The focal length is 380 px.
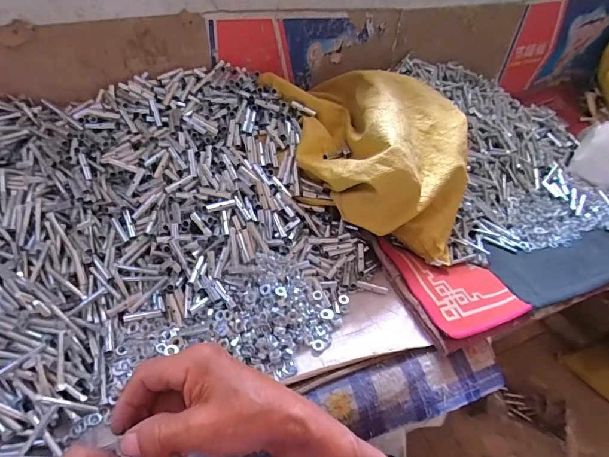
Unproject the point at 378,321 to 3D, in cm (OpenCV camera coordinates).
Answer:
(9.3, 11.8, 48.5)

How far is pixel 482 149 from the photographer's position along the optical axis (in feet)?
2.300

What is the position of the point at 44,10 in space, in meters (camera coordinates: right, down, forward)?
(-0.347, -0.291, 0.513)

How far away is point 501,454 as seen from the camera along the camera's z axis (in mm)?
834

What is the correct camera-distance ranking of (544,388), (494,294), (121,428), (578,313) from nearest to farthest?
(121,428) → (494,294) → (544,388) → (578,313)

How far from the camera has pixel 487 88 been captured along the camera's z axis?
2.664 ft

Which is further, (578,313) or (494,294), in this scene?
(578,313)

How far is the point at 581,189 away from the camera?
27.88 inches

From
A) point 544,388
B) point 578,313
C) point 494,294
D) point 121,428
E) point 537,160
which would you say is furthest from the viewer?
point 578,313

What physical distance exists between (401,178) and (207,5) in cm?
40.3

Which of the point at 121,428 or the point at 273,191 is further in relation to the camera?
the point at 273,191

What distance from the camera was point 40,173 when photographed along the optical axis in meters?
0.507

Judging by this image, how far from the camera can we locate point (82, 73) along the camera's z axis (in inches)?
22.80

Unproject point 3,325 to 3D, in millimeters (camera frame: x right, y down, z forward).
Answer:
(-316, 101, 403)

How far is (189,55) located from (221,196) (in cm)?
26.2

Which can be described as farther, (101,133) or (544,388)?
(544,388)

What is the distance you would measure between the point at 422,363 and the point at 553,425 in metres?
0.616

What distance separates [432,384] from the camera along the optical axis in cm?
44.7

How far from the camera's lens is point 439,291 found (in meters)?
0.511

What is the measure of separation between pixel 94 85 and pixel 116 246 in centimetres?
27.8

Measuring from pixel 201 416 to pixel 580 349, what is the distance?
112.5cm

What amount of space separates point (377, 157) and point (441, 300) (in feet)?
0.666

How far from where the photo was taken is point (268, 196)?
0.543 m
